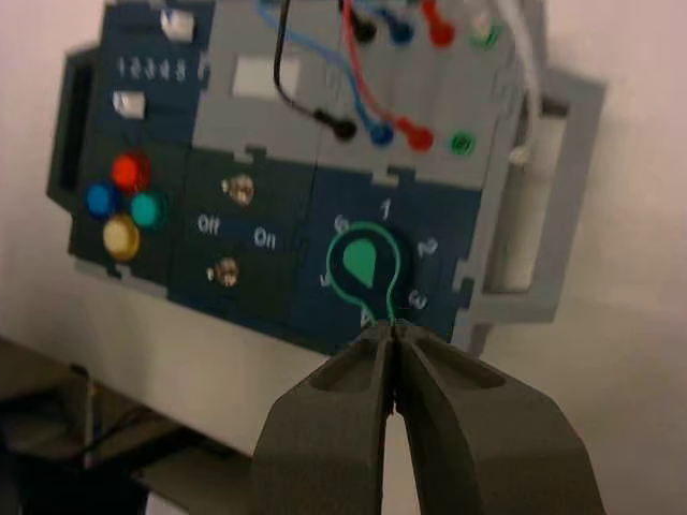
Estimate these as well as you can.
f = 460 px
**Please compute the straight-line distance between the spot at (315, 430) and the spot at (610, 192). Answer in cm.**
approximately 24.7 cm

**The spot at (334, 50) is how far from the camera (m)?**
approximately 0.268 m

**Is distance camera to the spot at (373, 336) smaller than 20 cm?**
yep

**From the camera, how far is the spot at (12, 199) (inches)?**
approximately 21.7 in

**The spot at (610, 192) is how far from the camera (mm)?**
approximately 253 mm

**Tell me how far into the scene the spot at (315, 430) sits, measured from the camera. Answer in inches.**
approximately 2.9 in

